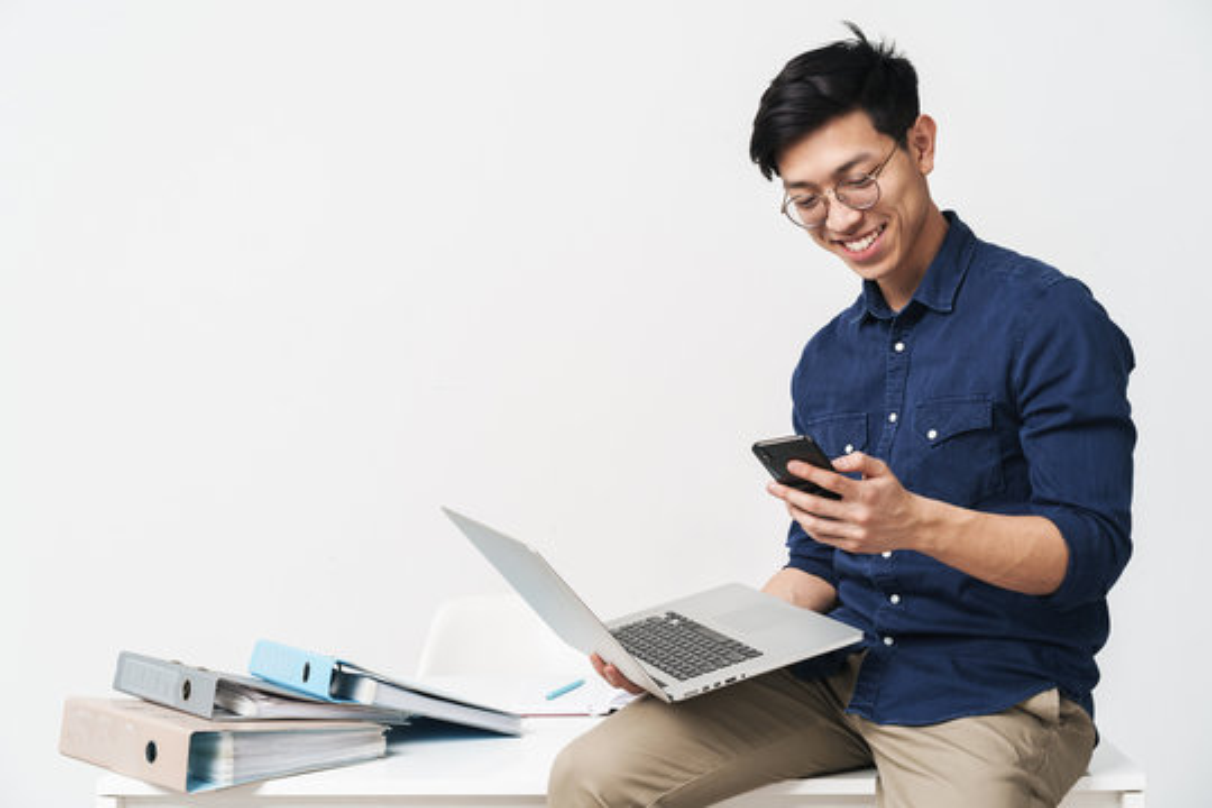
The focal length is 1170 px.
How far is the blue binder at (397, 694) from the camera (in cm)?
143.0
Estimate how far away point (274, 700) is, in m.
1.429
